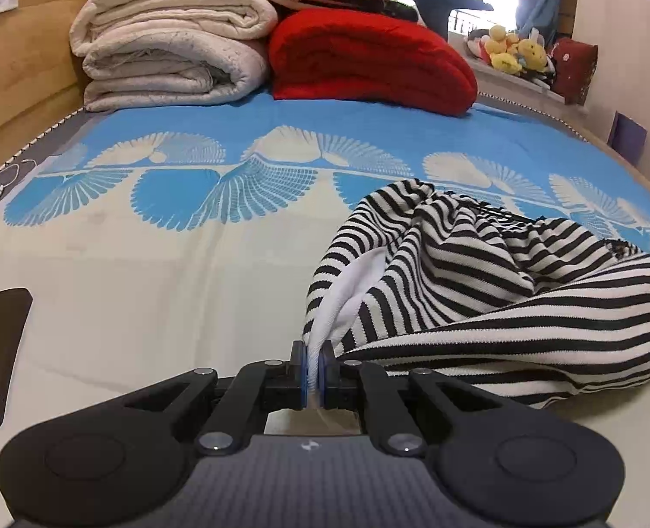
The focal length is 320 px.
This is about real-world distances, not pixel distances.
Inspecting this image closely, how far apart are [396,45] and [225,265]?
2.334 ft

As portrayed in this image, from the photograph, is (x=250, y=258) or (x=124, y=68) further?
(x=124, y=68)

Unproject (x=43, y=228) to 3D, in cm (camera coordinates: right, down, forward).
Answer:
(-40.3, -5.4, 32.9)

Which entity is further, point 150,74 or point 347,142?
point 150,74

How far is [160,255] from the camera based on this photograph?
311 millimetres

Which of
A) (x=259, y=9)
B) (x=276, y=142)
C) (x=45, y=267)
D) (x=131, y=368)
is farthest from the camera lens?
(x=259, y=9)

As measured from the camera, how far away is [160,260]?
0.305 metres

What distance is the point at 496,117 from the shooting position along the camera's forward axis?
903 mm

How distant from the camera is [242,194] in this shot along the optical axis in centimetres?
40.1

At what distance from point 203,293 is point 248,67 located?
25.82 inches

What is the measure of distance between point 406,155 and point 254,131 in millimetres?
291

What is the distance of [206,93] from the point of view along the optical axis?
702mm

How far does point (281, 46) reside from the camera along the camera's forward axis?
2.177 ft

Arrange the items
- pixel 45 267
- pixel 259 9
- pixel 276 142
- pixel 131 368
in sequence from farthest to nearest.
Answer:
1. pixel 259 9
2. pixel 276 142
3. pixel 45 267
4. pixel 131 368

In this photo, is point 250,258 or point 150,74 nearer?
point 250,258

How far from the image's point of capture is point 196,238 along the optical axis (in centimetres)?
33.4

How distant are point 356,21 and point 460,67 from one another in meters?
0.311

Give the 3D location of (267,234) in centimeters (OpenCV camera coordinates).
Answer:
(-6.3, -3.2, 34.8)

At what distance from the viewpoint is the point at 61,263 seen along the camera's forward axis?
288mm

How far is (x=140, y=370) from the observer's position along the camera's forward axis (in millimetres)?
216

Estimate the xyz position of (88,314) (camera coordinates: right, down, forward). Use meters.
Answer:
(-0.226, 0.048, 0.246)

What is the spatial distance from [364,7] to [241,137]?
1.845ft

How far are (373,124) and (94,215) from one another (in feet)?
1.858
